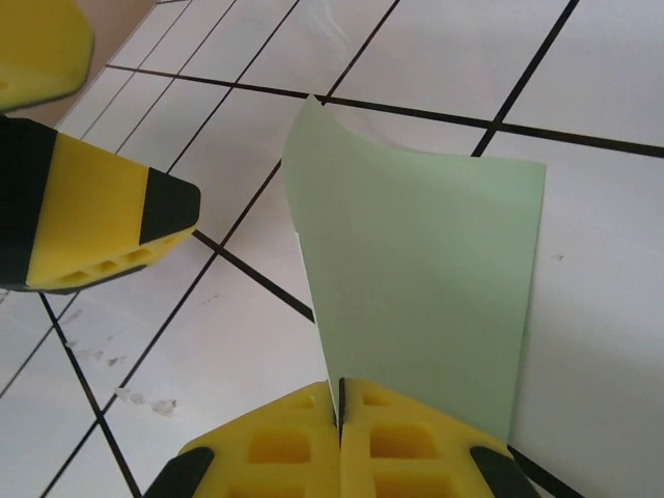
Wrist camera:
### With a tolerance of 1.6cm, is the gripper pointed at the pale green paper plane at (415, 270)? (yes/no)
No.

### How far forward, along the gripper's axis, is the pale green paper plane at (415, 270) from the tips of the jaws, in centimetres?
5.9cm.

